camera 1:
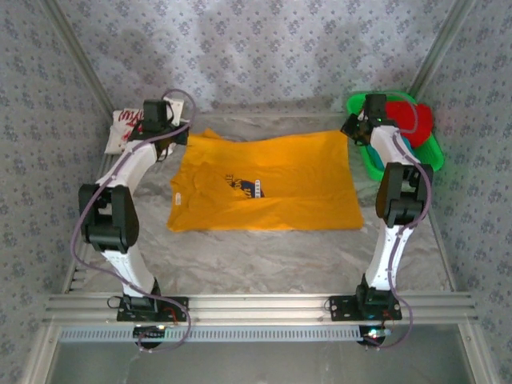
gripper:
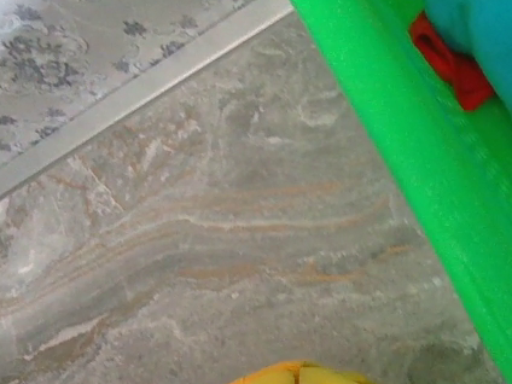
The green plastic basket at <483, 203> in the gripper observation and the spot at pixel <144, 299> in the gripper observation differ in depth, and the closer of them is the green plastic basket at <483, 203> in the gripper observation.
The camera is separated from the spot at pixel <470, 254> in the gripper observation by 3.9 inches.
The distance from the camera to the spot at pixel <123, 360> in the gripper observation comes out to 10.2 inches.
